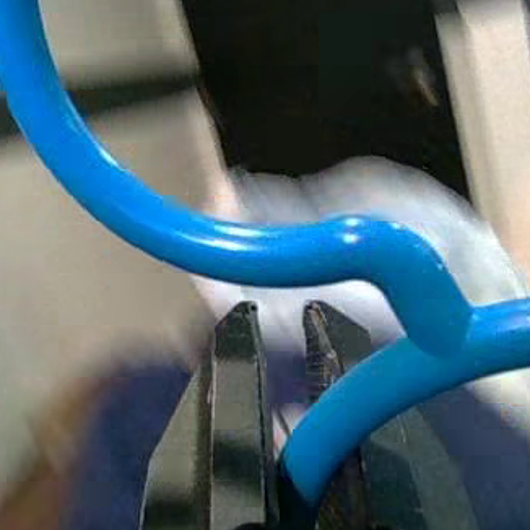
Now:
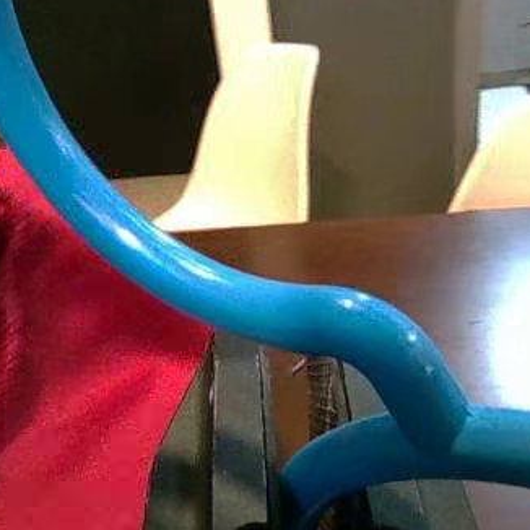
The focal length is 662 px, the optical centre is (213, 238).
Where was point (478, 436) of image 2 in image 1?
on the gripper
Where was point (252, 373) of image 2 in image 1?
on the gripper
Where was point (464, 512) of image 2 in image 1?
on the gripper
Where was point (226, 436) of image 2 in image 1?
on the gripper
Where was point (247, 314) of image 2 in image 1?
moved
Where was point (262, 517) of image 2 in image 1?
on the gripper
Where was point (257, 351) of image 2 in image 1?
on the gripper
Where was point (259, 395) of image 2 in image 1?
on the gripper
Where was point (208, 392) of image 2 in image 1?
on the gripper
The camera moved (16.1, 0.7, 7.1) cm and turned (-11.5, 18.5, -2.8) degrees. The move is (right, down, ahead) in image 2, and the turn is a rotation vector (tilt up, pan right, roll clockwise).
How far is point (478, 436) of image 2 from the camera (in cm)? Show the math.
Same point in image 1: it moves with the camera, so can't triangulate
Depth ≈ 5.8 cm
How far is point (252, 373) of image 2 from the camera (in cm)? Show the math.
Same point in image 1: it moves with the camera, so can't triangulate
Depth ≈ 8.2 cm
